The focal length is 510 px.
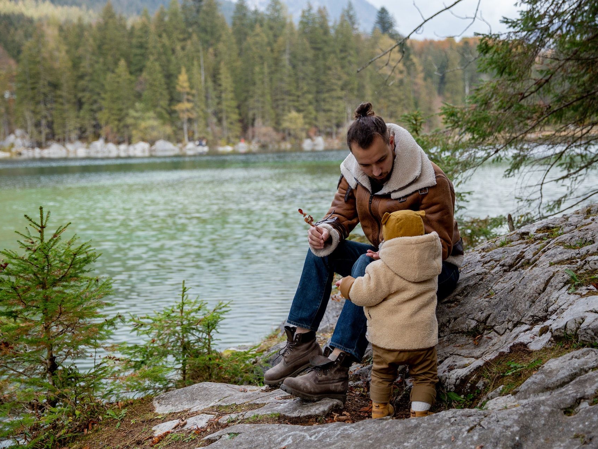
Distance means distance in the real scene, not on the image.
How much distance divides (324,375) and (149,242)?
405 inches

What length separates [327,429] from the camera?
227 centimetres

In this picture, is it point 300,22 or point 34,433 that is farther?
point 300,22

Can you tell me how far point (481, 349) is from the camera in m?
2.53

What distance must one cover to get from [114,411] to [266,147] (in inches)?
2665

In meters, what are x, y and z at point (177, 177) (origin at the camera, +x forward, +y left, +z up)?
(29.10, 6.93, 2.68)

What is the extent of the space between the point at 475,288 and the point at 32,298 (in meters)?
2.60

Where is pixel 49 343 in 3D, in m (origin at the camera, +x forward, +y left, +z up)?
(2.99, 1.46, -0.69)

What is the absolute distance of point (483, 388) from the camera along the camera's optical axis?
7.35 ft

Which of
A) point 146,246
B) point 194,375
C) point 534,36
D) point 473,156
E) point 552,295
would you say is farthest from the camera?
point 146,246

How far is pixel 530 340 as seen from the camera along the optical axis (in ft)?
7.56

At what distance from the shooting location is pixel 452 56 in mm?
58960

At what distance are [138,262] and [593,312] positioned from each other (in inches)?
367

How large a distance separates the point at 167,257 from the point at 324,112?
6368 cm

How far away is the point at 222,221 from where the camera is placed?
15.0 metres

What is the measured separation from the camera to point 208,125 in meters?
69.8

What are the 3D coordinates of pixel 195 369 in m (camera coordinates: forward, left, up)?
(3.93, 0.80, -1.12)

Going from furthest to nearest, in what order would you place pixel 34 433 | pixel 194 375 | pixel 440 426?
pixel 194 375 > pixel 34 433 > pixel 440 426

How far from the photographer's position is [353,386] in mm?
2873

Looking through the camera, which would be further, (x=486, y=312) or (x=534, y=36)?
(x=534, y=36)

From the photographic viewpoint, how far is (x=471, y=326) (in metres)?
2.76

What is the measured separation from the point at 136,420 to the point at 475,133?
4.50 m

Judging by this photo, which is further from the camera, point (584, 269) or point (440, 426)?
point (584, 269)
